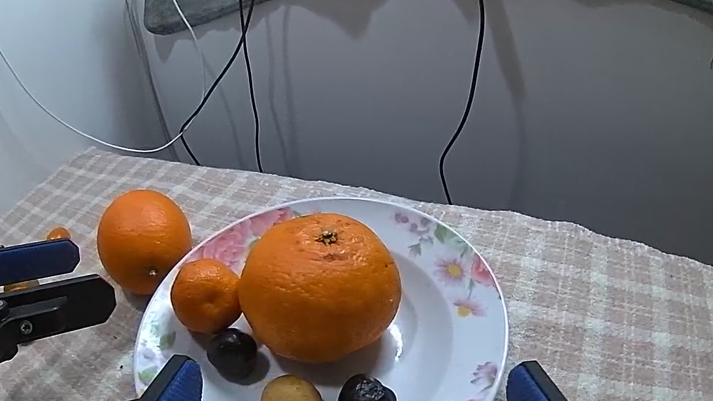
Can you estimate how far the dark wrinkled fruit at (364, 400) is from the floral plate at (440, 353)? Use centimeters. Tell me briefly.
Estimated: 4.4 cm.
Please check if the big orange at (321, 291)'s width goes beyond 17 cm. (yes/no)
no
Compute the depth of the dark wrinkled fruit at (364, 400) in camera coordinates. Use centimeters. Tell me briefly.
15.5 cm from the camera.
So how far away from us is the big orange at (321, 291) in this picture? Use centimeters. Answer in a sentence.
That's 16.0 cm.
